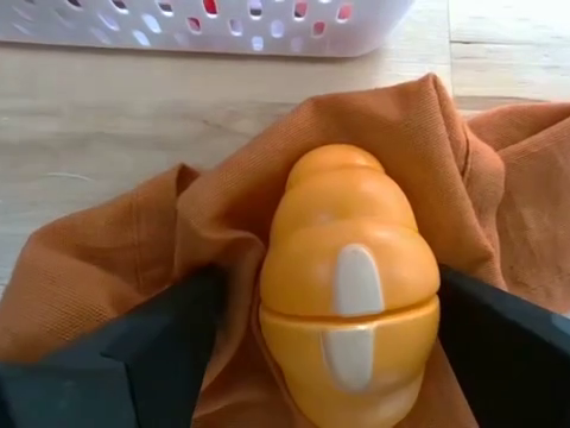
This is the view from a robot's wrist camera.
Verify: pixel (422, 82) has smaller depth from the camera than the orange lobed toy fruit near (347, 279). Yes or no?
No.
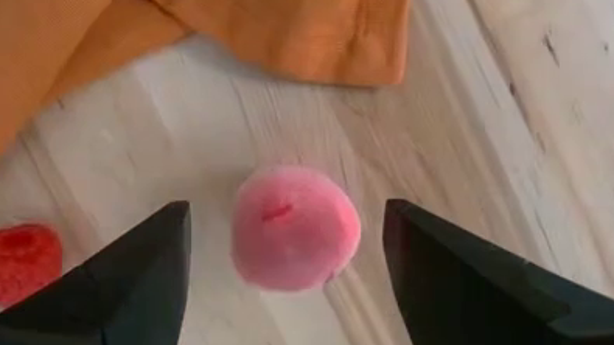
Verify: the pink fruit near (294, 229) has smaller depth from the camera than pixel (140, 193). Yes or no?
Yes.
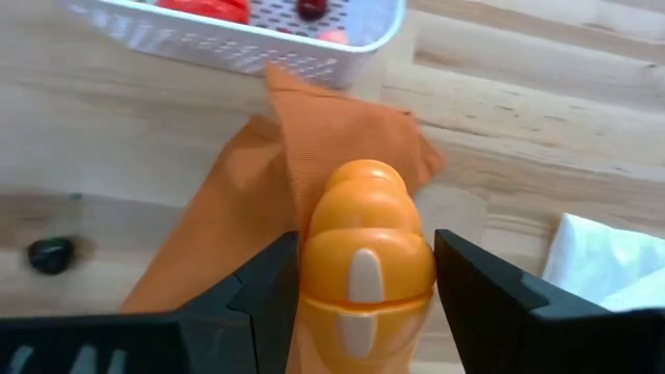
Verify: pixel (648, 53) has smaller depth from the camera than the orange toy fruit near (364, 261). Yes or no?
No.
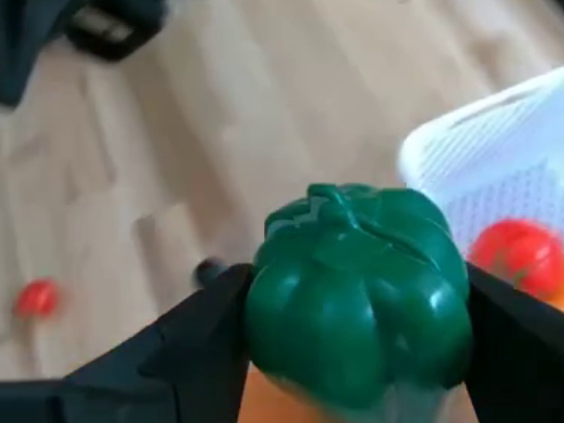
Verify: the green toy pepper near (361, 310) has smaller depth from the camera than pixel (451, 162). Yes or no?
Yes.
